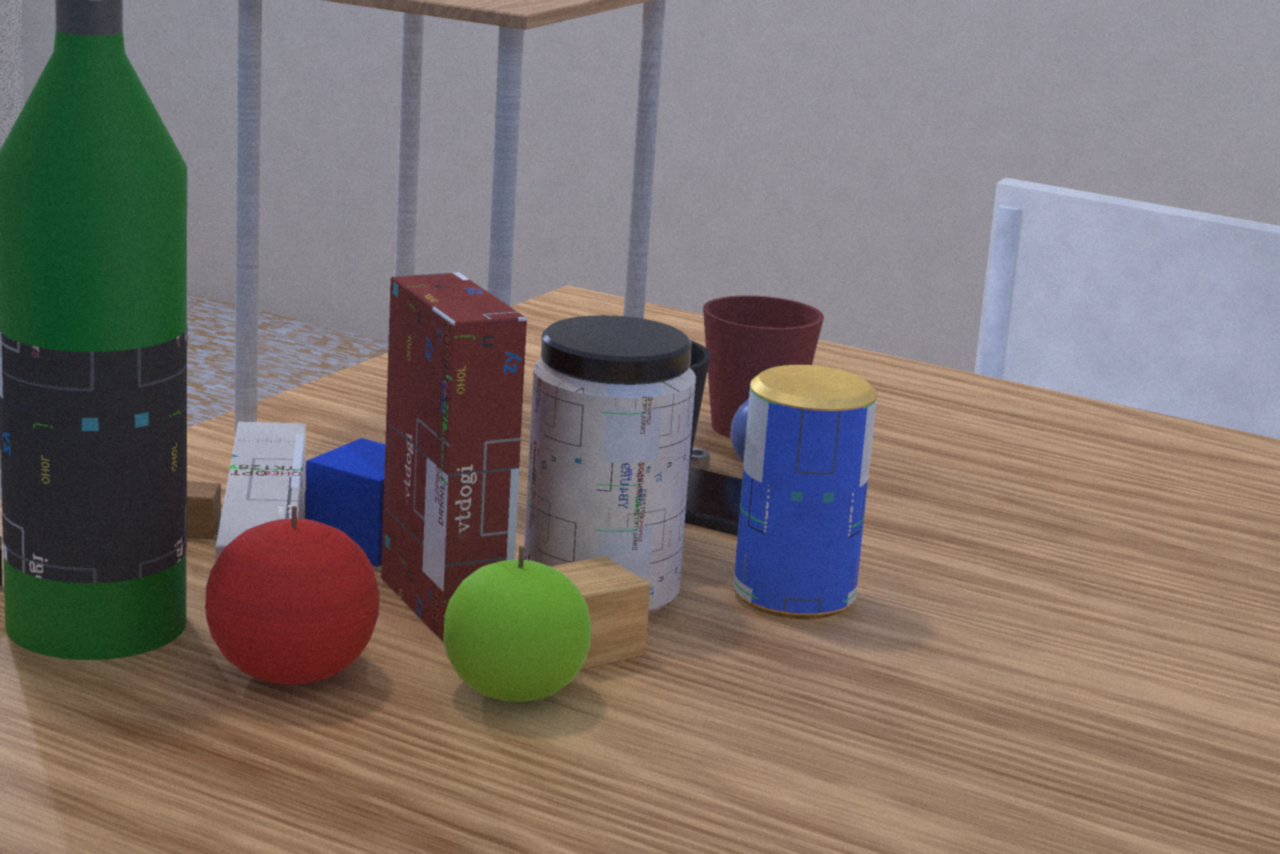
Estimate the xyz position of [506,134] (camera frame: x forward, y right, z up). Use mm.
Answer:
(1265, -74, 163)

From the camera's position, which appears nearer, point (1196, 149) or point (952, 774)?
point (952, 774)

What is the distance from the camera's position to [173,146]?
3.464 feet

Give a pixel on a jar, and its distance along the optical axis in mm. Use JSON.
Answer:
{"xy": [611, 447], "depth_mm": 1140}

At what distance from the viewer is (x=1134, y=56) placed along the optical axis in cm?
384.7

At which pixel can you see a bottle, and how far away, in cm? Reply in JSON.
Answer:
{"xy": [93, 355], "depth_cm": 104.2}

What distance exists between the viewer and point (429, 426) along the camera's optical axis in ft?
3.692

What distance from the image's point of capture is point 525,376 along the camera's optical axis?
1563 millimetres

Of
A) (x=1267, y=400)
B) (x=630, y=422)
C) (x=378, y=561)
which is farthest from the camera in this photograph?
(x=1267, y=400)

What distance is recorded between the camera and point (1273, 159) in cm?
377.0

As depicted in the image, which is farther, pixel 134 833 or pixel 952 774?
pixel 952 774

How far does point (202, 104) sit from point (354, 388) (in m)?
3.550

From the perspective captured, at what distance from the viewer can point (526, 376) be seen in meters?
1.563

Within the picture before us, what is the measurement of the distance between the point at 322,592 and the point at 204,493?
0.223 metres

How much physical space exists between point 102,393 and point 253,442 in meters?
0.232

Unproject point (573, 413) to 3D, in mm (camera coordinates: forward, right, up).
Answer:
(1139, -33, 7)

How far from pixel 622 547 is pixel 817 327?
0.336m

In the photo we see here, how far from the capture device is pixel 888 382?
63.19 inches

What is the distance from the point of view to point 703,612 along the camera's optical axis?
1.195 metres
